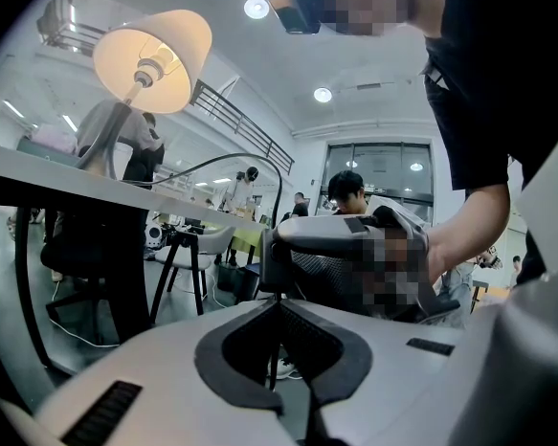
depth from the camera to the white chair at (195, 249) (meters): 0.723
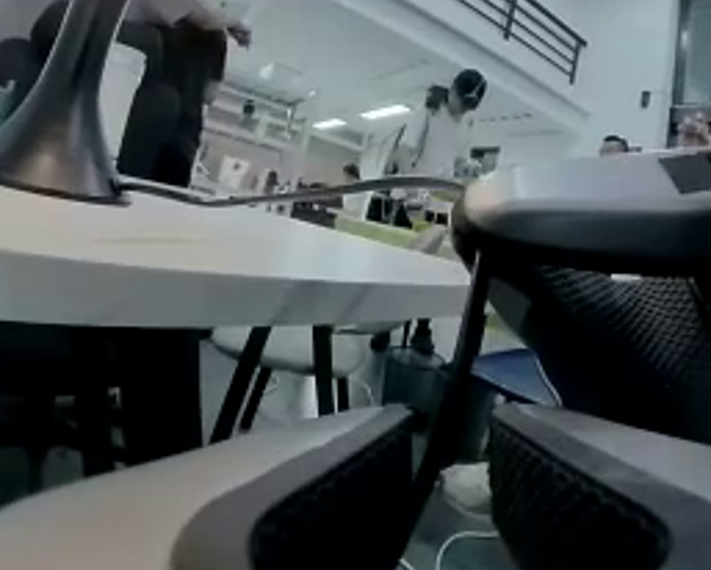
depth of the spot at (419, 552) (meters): 0.956
